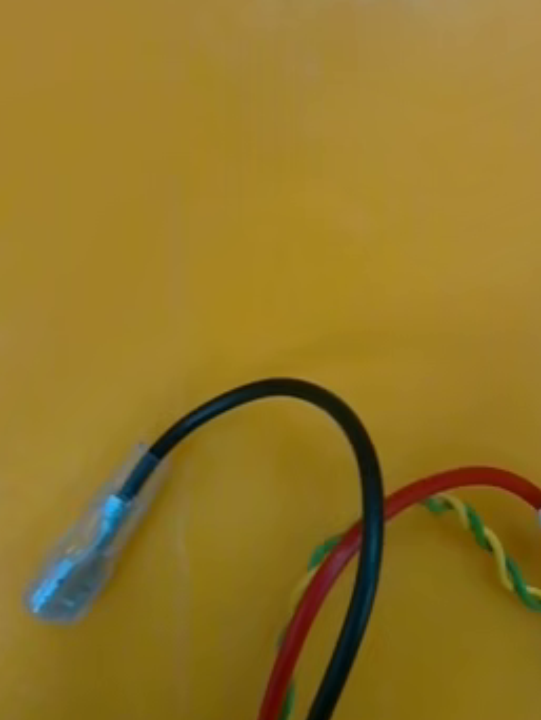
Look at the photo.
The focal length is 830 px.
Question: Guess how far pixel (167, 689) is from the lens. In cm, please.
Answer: ~9.9 cm.

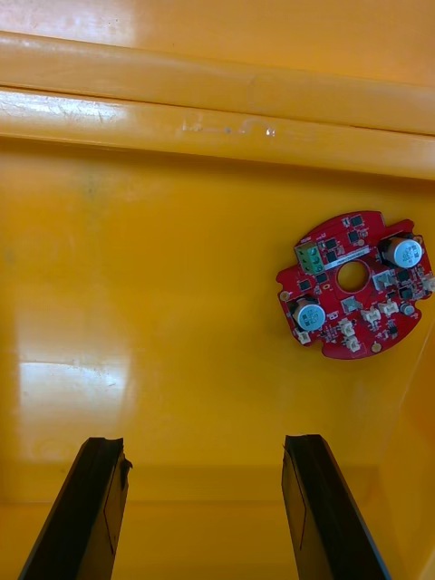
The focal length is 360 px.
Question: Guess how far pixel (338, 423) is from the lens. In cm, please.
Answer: ~26.6 cm.

